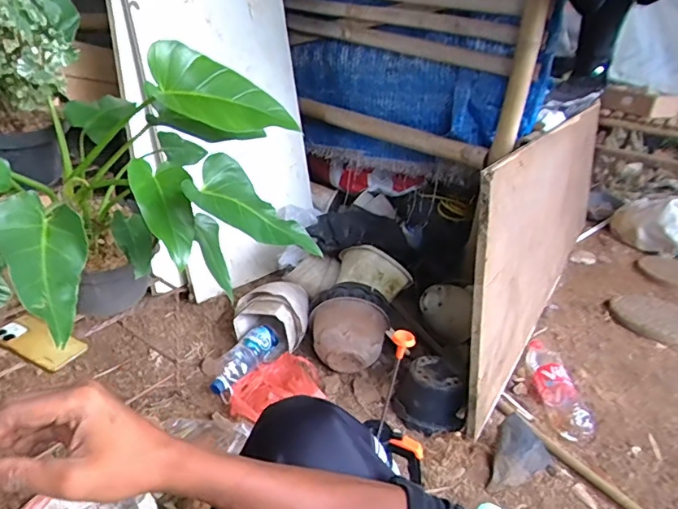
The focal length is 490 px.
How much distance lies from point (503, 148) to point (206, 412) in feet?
3.399

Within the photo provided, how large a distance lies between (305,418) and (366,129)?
4.579 ft

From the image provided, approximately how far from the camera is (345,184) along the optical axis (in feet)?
6.721

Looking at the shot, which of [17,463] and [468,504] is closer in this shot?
[17,463]

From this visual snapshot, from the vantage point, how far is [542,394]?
1297mm

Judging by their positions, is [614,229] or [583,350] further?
[614,229]

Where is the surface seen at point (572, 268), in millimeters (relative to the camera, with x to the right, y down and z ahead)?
(995, 61, 2079)

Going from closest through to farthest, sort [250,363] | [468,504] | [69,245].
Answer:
[69,245] → [468,504] → [250,363]

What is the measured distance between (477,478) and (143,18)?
1.407 metres

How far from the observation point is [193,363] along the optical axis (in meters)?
1.308

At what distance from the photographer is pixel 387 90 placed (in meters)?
1.666

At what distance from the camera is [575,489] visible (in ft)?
3.365

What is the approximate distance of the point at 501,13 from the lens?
4.091ft

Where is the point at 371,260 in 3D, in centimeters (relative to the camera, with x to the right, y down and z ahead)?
(9.4, 1.7, 138.9)

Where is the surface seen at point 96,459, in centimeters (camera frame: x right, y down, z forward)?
(-16.1, 13.7, 32.5)

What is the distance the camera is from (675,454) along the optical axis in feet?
3.737

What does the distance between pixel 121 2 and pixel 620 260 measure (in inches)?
84.93

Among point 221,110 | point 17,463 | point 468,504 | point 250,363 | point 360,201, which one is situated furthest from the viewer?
point 360,201

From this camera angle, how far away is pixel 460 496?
3.320ft

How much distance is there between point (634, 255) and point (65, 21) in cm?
230.5

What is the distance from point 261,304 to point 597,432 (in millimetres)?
898

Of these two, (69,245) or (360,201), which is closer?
(69,245)

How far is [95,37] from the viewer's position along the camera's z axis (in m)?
1.689
